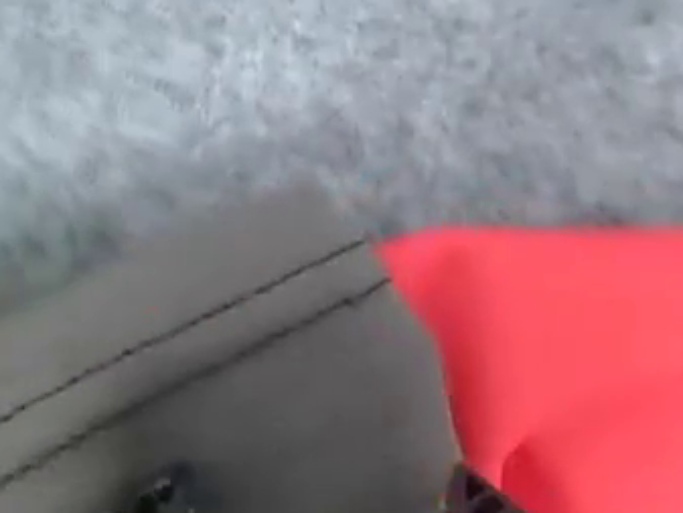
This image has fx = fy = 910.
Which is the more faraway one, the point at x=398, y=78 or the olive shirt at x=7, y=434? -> The point at x=398, y=78
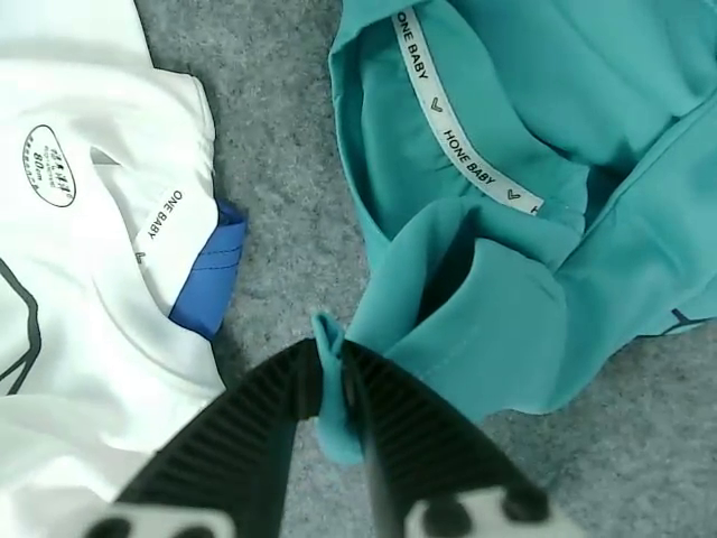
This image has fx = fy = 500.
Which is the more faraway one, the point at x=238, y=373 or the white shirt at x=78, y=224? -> The point at x=238, y=373
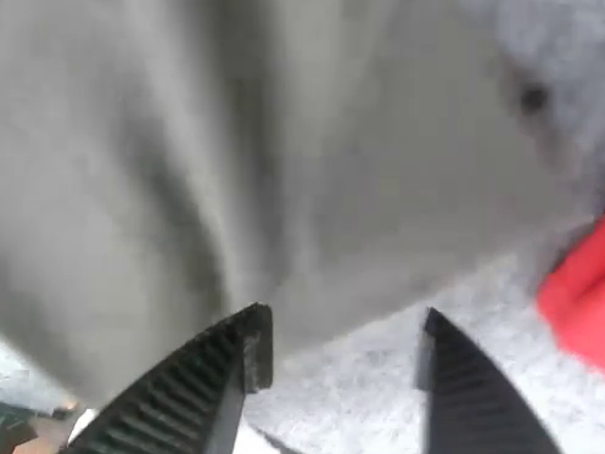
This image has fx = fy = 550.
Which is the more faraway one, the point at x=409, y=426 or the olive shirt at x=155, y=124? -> The point at x=409, y=426
